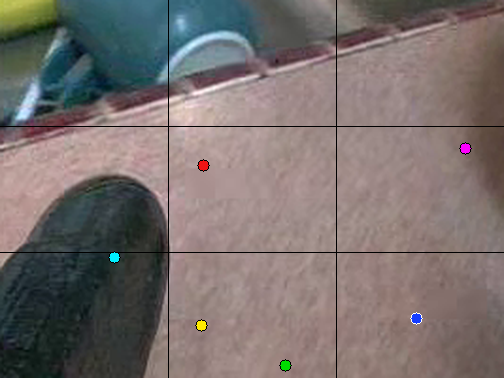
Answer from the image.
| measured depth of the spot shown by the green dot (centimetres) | 13 |
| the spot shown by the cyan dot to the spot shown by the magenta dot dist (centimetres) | 11 |
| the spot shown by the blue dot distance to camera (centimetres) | 14 |
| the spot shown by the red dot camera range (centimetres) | 16 |
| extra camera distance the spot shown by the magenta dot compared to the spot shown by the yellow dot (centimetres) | 3 |
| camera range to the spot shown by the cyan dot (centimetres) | 9 |
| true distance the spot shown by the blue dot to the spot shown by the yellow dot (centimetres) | 4 |
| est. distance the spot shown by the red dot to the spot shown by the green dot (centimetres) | 5 |
